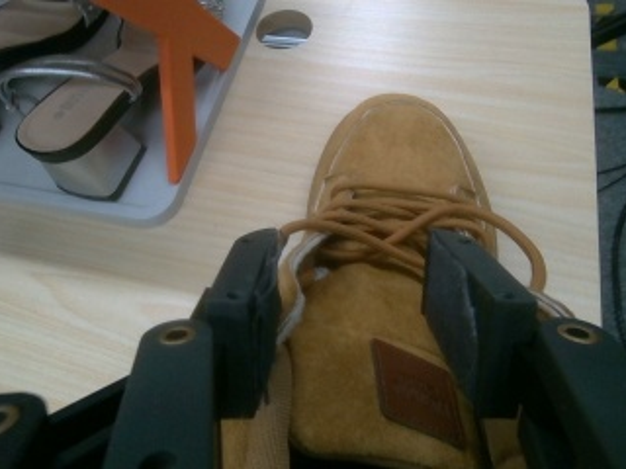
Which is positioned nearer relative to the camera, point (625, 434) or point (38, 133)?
point (625, 434)

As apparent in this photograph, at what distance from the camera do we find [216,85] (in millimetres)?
332

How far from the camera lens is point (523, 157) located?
0.956 feet

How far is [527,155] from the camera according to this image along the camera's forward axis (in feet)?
0.957

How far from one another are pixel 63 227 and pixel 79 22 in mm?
161

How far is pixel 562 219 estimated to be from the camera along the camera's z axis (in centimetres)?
26.9

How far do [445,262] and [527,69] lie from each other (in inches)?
11.77

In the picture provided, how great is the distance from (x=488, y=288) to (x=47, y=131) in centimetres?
27.4

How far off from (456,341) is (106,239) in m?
0.270

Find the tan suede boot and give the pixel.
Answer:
[390, 196]

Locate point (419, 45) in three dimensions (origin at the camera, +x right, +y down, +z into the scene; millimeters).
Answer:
(87, -154, 346)

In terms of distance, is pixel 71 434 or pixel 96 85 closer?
pixel 71 434

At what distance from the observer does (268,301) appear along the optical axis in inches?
3.32

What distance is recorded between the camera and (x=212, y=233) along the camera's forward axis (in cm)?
28.9

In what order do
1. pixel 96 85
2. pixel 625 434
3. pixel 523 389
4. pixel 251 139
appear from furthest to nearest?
pixel 251 139 → pixel 96 85 → pixel 523 389 → pixel 625 434

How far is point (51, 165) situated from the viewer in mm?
270

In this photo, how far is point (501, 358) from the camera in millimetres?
74

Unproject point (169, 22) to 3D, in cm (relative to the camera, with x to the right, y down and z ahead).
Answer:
(-8.4, -12.5, 24.9)
